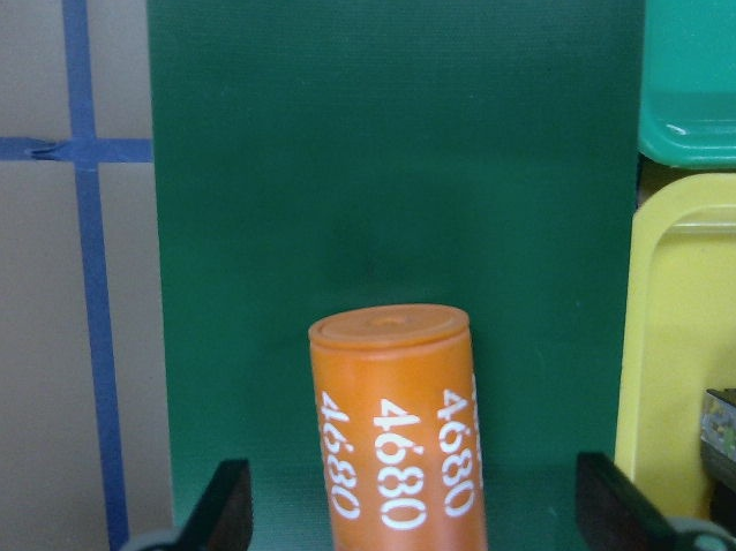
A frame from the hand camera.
**What depth would a depth sensor at the camera report for the spot at pixel x=399, y=203? Report lengths in meters. Answer in JSON.**
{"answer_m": 0.165}

**i need the depth for the spot at pixel x=19, y=498
Report lengths in meters. Answer in JSON.**
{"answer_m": 0.252}

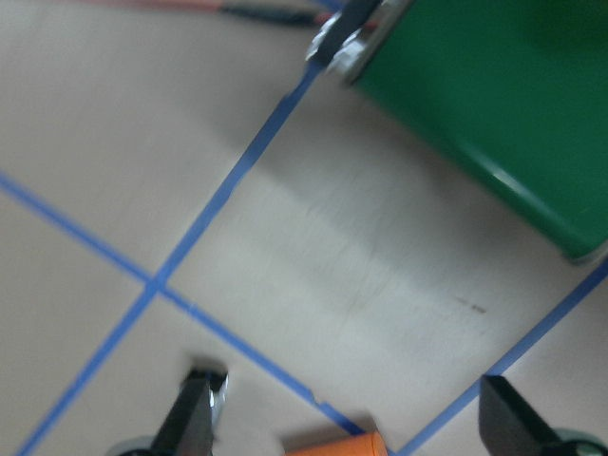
**What depth would a depth sensor at the camera report for the spot at pixel x=465, y=81? Report lengths in meters. Answer in JSON.**
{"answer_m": 0.208}

**i need the depth for the spot at pixel x=288, y=419
Report lengths in meters. Answer in JSON.**
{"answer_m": 0.335}

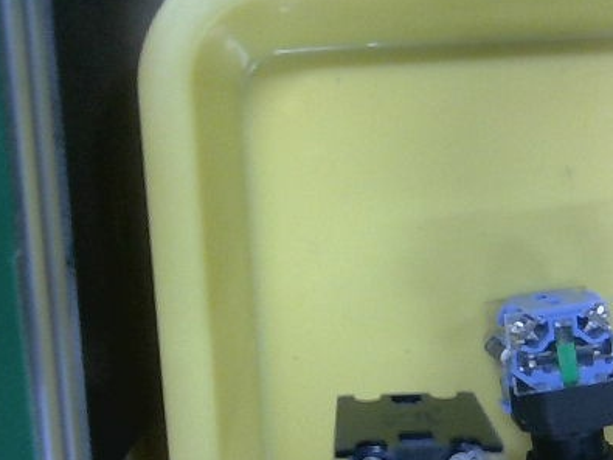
**What depth would a depth sensor at the camera report for the spot at pixel x=511, y=336? Report lengths in meters. Answer in JSON.**
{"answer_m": 0.201}

**i need the depth for the spot at pixel x=472, y=34
Report lengths in meters. Answer in JSON.**
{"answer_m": 0.211}

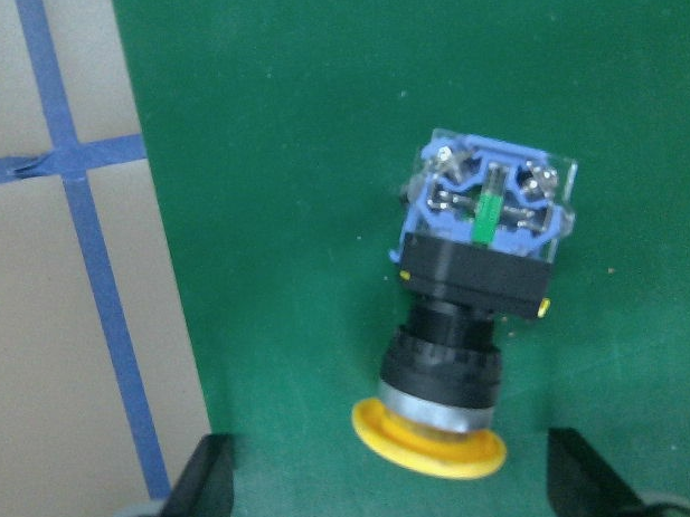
**What depth would a depth sensor at the camera report for the spot at pixel x=417, y=507? Report lengths in meters. Answer in JSON.**
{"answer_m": 0.150}

**i need the depth for the spot at pixel x=622, y=98
Report lengths in meters. Answer in JSON.**
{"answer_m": 0.133}

